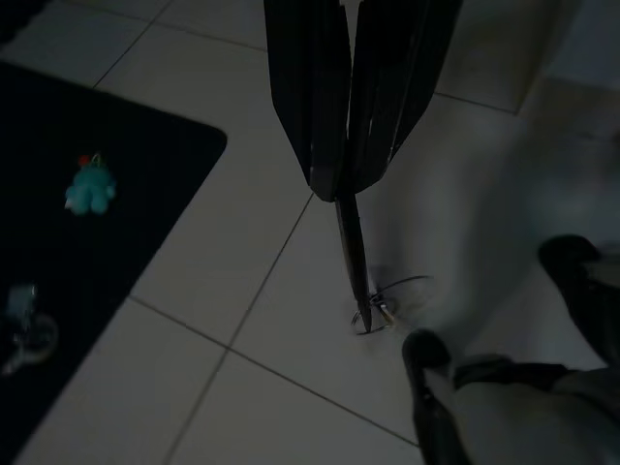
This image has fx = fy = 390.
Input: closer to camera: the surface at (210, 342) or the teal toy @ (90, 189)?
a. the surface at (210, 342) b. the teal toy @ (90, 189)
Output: a. the surface at (210, 342)
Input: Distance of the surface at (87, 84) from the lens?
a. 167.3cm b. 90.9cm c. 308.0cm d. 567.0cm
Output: b. 90.9cm
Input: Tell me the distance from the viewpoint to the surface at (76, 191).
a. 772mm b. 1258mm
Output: a. 772mm
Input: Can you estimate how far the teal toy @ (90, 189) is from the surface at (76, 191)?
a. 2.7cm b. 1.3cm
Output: a. 2.7cm
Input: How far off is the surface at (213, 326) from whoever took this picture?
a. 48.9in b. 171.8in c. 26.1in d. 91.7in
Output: c. 26.1in
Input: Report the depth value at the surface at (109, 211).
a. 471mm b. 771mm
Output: b. 771mm
